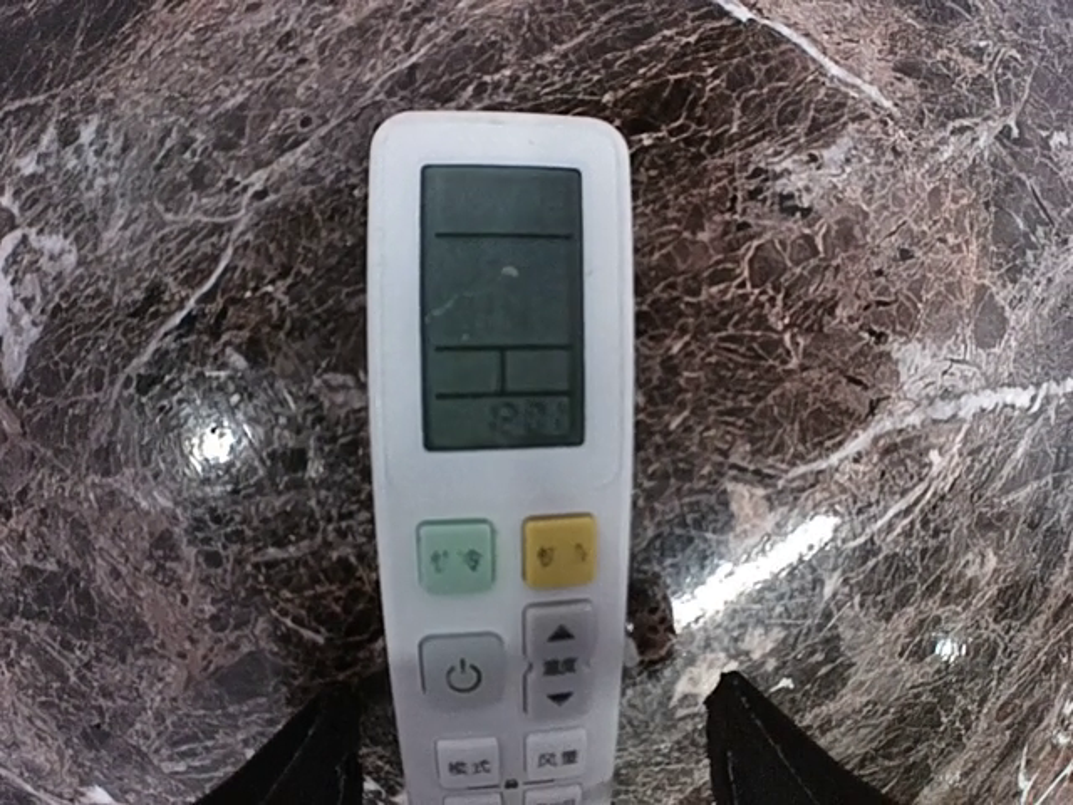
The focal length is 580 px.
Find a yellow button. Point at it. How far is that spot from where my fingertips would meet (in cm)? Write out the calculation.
Where the fingertips would meet: at (536, 709), depth: about 9.2 cm
Yellow button: at (559, 550), depth: about 7.7 cm
Ahead = object depth - fingertip depth = 7.7 - 9.2 = -1.5 cm
Right of the fingertips: about 0.3 cm
Down from the fingertips: about -3.4 cm
Straight-line distance = sqrt(ahead^2 + right^2 + down^2) = sqrt((-1.5)^2 + 0.3^2 + (-3.4)^2) = 3.7 cm
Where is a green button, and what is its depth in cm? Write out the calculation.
Location: (458, 554)
Edges: (418, 559), (494, 555)
Apparent size = sqrt((494 - 418)^2 + (559 - 555)^2) = 76 px
True size: about 1.0 cm
Depth = focal length * true size / apparent size = 580 * 1.0 / 76 = 7.6 cm
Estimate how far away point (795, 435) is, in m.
0.103
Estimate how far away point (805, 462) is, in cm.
10.4
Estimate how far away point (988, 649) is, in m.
0.125
